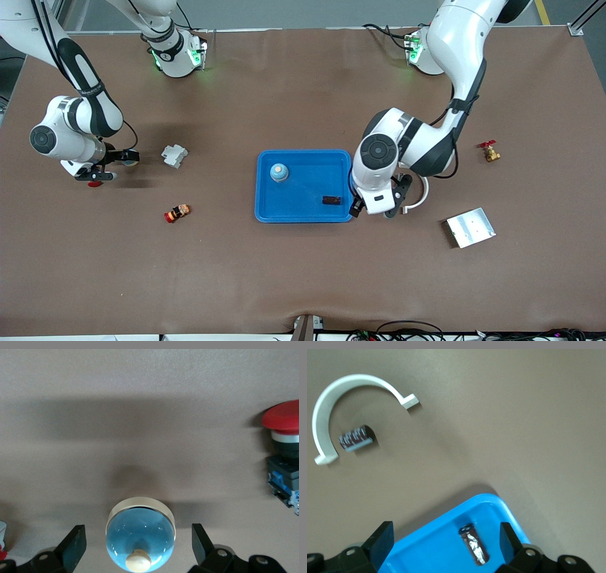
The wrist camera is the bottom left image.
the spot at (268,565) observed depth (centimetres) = 9.1
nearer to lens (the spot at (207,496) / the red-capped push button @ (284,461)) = red-capped push button @ (284,461)
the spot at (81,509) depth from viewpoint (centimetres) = 16.6
